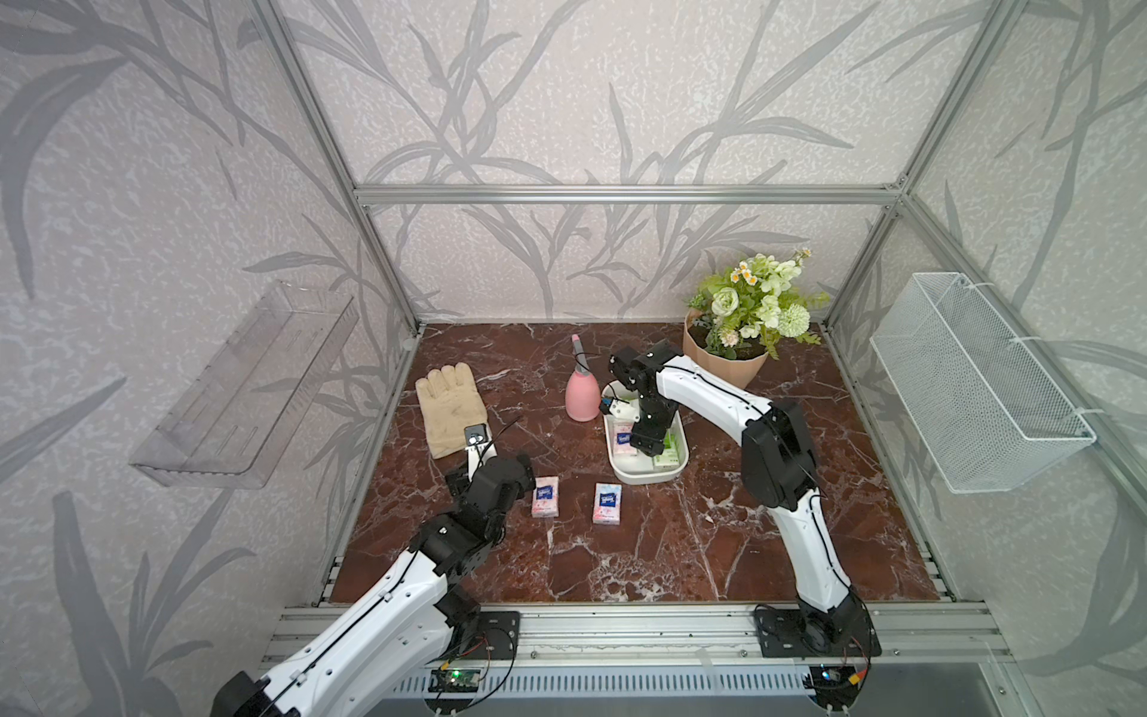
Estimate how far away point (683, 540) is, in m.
0.856
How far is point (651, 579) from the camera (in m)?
0.809
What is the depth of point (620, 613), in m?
0.784
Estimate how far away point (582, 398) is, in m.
0.997
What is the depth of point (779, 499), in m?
0.571
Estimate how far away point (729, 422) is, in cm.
60.3
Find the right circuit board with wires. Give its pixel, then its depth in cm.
(833, 686), 72.3 cm
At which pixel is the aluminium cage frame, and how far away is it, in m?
(813, 637), 0.665 m
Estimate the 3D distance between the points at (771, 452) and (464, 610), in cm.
50.4
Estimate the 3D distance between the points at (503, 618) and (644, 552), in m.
0.277
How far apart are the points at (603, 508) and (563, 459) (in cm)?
15.1
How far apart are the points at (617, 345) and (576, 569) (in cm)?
57.6
